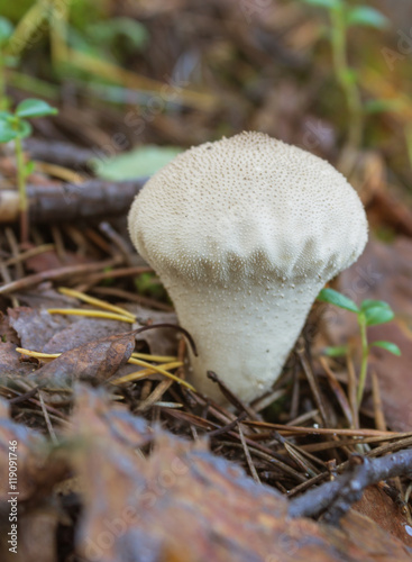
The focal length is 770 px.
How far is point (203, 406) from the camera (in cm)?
15.6
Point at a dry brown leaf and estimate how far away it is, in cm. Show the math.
Pixel: (88, 362)
Endpoints: (34, 381), (134, 344)
Apparent size = sqrt((134 - 34)^2 + (381 - 344)^2) = 107 px
Physical size: about 1.9 cm
Depth = focal length * physical size / apparent size = 770 * 1.9 / 107 = 13.7 cm
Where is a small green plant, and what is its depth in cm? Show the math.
Pixel: (364, 320)
Endpoints: (344, 295), (359, 404)
Apparent size = sqrt((359 - 344)^2 + (404 - 295)^2) = 110 px
Physical size: about 2.3 cm
Depth = focal length * physical size / apparent size = 770 * 2.3 / 110 = 16.1 cm
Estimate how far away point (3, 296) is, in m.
0.163
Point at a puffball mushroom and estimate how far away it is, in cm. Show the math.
Pixel: (246, 250)
Endpoints: (223, 400), (262, 135)
Apparent size = sqrt((262 - 223)^2 + (400 - 135)^2) = 268 px
Physical size: about 5.0 cm
Depth = focal length * physical size / apparent size = 770 * 5.0 / 268 = 14.4 cm
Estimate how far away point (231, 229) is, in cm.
13.4
